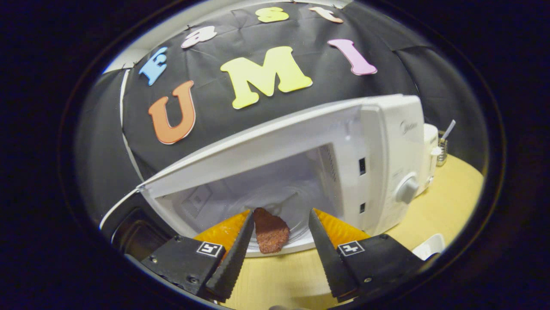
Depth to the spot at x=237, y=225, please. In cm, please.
Approximately 10.7 centimetres
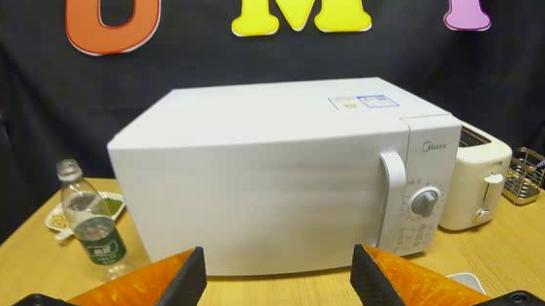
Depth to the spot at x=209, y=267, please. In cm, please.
Approximately 38.3 centimetres
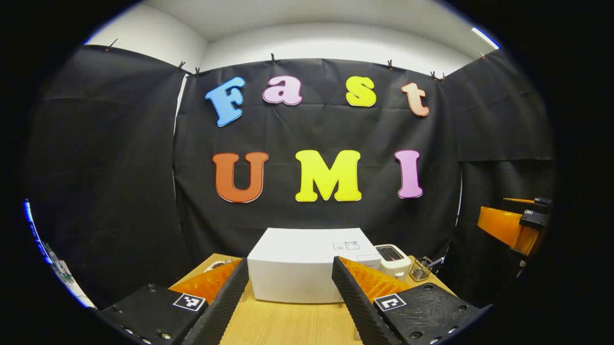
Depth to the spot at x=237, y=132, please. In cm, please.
Approximately 90.2 centimetres
